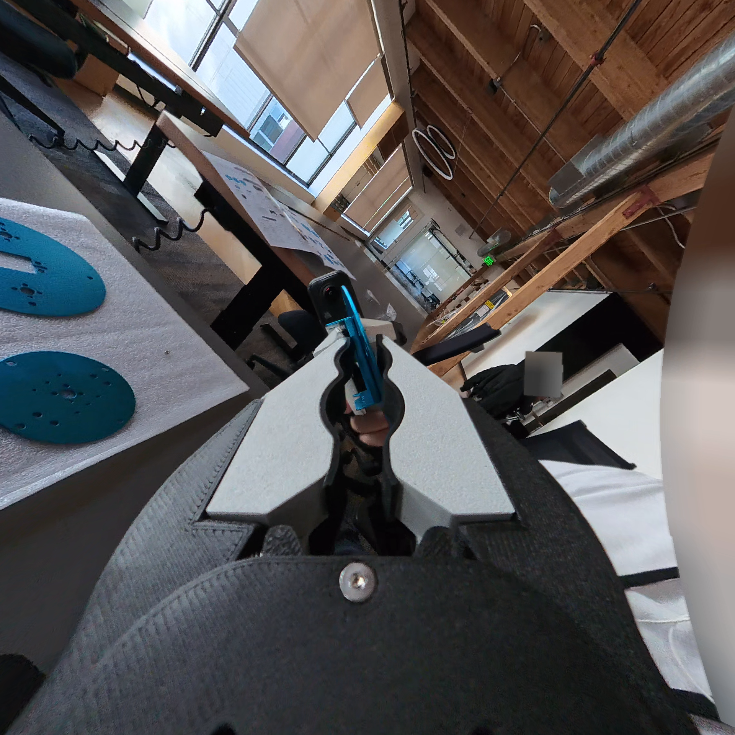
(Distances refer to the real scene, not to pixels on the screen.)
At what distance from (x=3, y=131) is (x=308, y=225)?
73.7 cm

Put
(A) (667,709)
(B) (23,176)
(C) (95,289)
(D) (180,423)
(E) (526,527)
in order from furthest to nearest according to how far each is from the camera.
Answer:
1. (B) (23,176)
2. (C) (95,289)
3. (D) (180,423)
4. (E) (526,527)
5. (A) (667,709)

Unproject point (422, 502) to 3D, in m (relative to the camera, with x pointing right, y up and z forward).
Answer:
(0.012, -0.029, 0.067)

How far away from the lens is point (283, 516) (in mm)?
65

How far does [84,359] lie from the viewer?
24.2cm

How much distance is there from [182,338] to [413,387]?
326 millimetres

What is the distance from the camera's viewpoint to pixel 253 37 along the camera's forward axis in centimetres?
347.4

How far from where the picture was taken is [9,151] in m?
0.35

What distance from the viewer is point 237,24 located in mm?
3398

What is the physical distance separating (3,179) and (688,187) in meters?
3.88

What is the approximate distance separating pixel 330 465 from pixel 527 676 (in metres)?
0.05

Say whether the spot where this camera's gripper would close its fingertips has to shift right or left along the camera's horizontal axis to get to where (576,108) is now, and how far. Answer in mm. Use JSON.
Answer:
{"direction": "right", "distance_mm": 2471}

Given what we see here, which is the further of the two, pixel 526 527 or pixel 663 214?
pixel 663 214

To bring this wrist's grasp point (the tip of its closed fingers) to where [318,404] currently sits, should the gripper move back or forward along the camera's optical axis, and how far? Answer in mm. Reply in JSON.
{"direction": "back", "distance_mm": 60}

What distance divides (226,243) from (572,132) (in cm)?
436.4

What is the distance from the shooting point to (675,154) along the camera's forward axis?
2633 millimetres

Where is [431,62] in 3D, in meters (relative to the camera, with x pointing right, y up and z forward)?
(1.004, 4.807, 4.856)

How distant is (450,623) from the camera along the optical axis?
46 mm

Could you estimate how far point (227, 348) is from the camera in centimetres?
39.3

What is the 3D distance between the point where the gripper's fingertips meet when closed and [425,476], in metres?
0.09

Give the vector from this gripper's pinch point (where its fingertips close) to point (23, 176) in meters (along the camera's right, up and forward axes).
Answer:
(-0.374, 0.194, 0.183)

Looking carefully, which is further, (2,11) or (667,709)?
(2,11)

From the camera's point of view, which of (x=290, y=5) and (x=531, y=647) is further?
(x=290, y=5)

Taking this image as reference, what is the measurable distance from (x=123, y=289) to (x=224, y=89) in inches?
202.47

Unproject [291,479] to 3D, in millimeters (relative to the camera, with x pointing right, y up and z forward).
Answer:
(-17, -26, 71)

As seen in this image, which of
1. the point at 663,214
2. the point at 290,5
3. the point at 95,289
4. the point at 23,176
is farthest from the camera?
the point at 290,5

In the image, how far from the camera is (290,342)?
6.984ft
